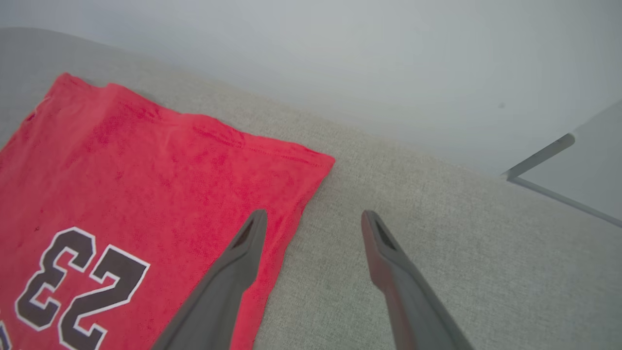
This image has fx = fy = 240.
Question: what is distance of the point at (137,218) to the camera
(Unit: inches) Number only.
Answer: 8.4

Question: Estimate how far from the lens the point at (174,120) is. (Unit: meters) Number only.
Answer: 0.266

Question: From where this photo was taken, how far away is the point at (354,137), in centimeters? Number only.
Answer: 27.4

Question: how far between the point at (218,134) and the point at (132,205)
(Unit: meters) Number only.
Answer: 0.105

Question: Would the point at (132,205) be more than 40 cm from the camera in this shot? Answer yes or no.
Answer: No

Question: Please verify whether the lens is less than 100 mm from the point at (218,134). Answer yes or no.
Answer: No

